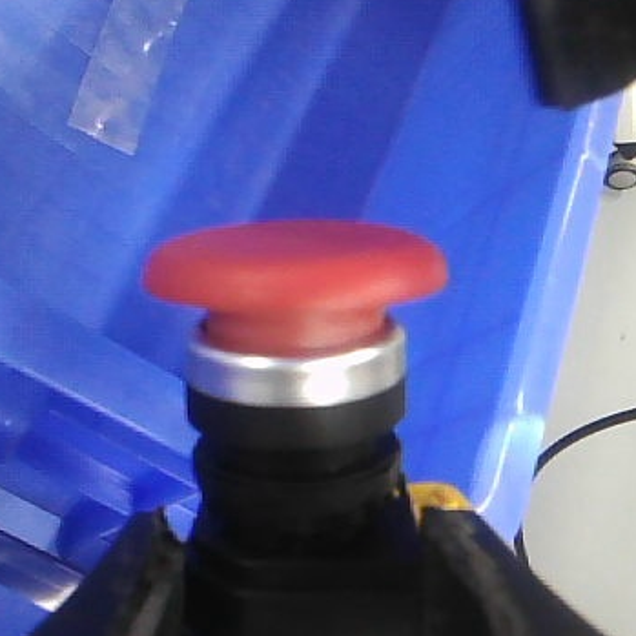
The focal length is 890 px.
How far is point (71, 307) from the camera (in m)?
0.355
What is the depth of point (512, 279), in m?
0.256
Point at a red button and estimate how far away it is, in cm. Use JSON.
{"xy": [290, 290], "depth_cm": 9.7}
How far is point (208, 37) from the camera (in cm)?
43.1
